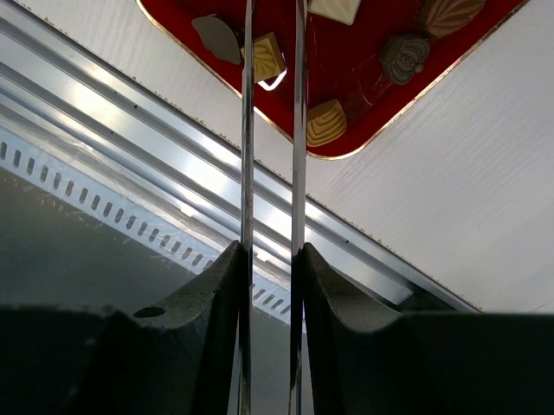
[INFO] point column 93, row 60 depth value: 0.221 metres
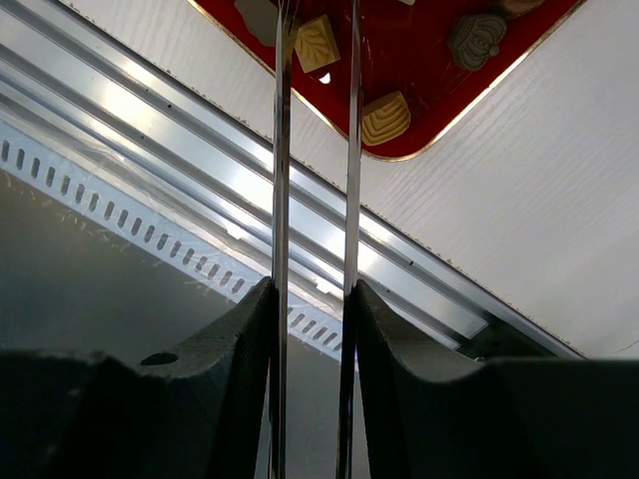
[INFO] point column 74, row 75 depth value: 0.236 metres
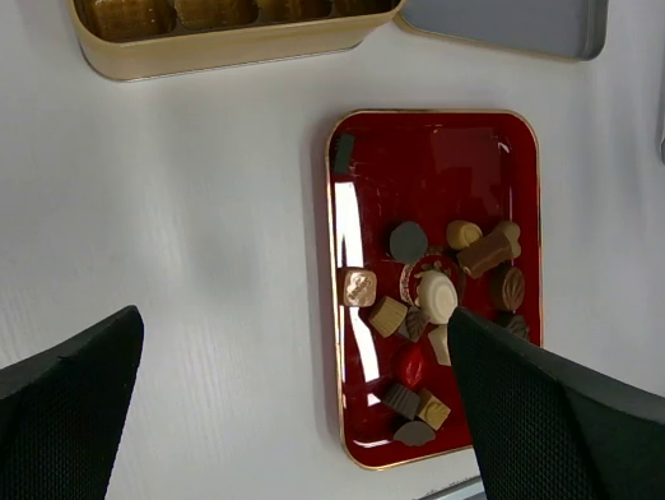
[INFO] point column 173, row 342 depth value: 0.301 metres
